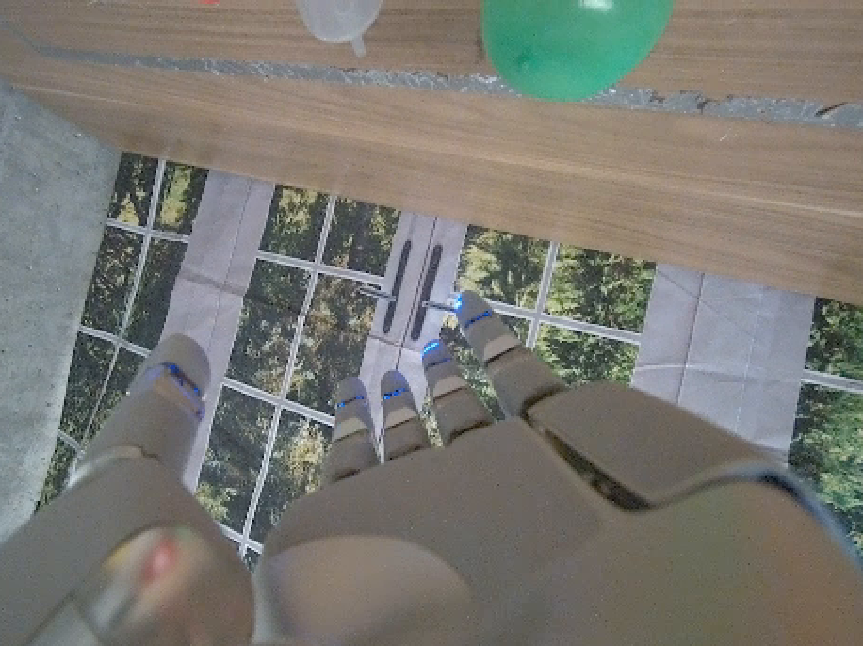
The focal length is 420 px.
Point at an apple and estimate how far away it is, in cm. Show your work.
Pixel: (575, 44)
Endpoints: (485, 50), (651, 50)
Size in pixels = 651 - 485 = 166 px
True size ~ 6.2 cm
Depth = focal length * true size / size in pixels = 420 * 6.2 / 166 = 15.7 cm
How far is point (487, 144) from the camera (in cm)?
37.1
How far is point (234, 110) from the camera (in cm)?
47.3
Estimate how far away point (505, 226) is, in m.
0.531
